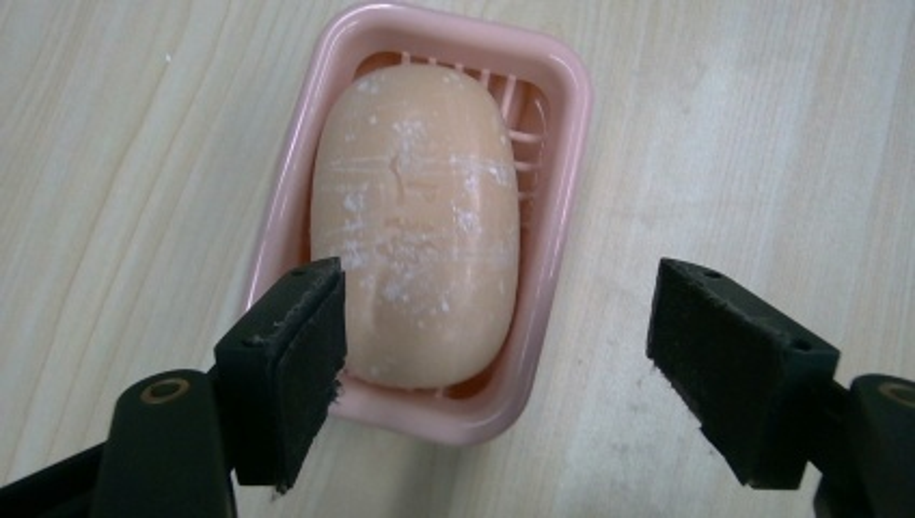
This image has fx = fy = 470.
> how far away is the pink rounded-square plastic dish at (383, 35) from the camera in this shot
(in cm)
Around 14.4 centimetres.
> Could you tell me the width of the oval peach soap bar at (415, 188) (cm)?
That'd be about 5.5 centimetres.
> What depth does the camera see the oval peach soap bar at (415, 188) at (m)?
0.121 metres, roughly.
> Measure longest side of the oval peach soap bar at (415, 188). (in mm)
around 88 millimetres
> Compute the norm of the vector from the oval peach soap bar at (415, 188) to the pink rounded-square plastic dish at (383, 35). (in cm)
Best guess: 5.7 centimetres.
